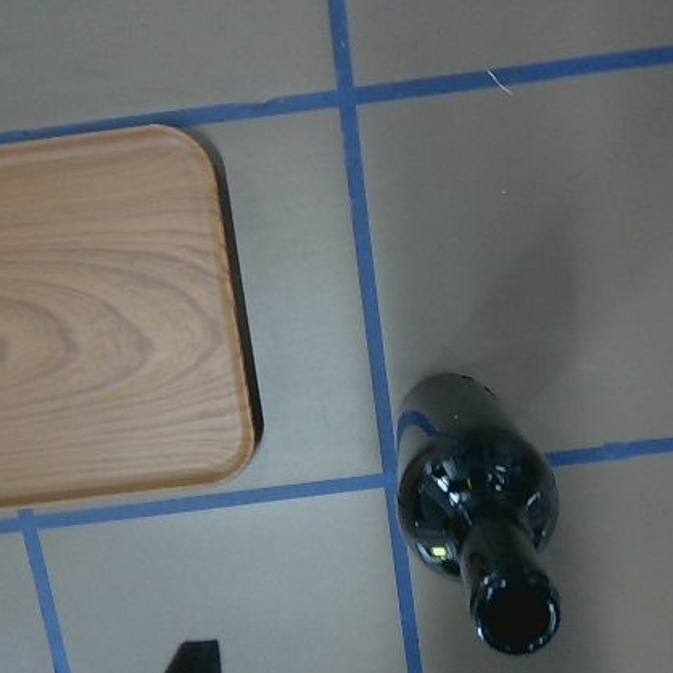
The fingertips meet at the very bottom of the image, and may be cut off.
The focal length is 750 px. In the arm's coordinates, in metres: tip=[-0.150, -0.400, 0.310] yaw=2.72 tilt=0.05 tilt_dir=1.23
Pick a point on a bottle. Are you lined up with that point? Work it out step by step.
Bottle: at (475, 487)
Where the gripper would land: (411, 431)
Error right in the picture ≈ 0.023 m
Error up in the picture ≈ -0.008 m
Picture right, in the arm's axes = (cos(yaw), sin(yaw)) = (cos(2.72), sin(2.72)) = (-0.912, 0.409)
Picture up, in the arm's axes = (-sin(yaw), cos(yaw)) = (-0.409, -0.912)
Move = error right × picture right + error up × picture up = 0.023 × (-0.912, 0.409) + (-0.008) × (-0.409, -0.912) = (-0.018, 0.017) m
New position = tip + move = (-0.150, -0.400) + (-0.018, 0.017) = (-0.168, -0.383) m
Length of the move = √((-0.018)² + 0.017²) = 0.025 m
Lined up (within 0.02 m)? 0.025 ≥ 0.02, so no
